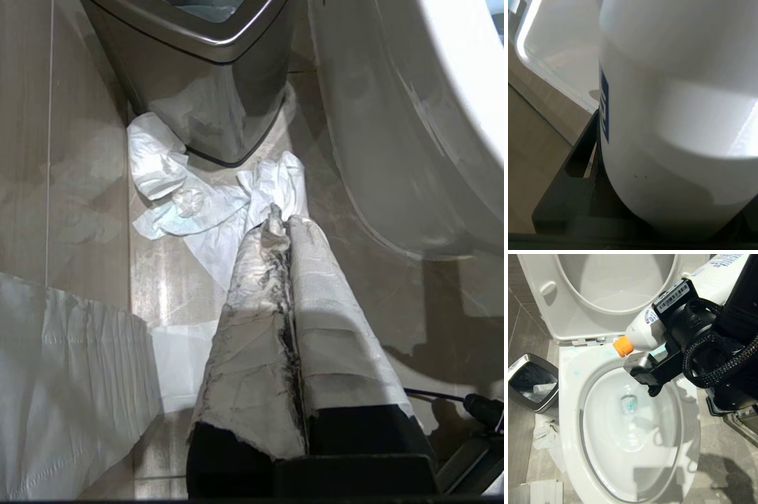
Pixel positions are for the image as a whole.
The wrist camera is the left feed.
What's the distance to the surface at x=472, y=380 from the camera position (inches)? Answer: 26.9 inches
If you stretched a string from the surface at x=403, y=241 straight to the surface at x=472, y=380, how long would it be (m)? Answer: 0.233 meters
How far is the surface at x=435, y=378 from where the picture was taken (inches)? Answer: 26.9 inches
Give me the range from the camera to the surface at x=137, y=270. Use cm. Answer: 71.6 centimeters
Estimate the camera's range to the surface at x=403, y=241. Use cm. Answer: 69.4 centimeters
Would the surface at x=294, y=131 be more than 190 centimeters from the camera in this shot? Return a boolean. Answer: false
